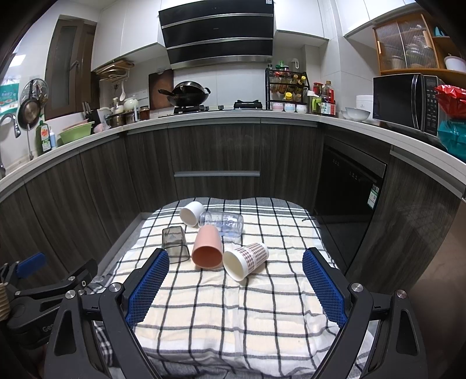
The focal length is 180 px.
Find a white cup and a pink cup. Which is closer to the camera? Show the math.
White cup: pixel (240, 262), depth: about 35.1 cm
Pink cup: pixel (207, 252), depth: about 42.4 cm
Compare the depths: 35.1 < 42.4
Answer: white cup
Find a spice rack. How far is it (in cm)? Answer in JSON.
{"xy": [271, 79], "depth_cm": 117.7}
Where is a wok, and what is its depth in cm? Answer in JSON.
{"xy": [182, 99], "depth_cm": 112.4}
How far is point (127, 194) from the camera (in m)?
1.199
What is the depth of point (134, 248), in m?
0.465
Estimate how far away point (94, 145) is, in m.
0.795
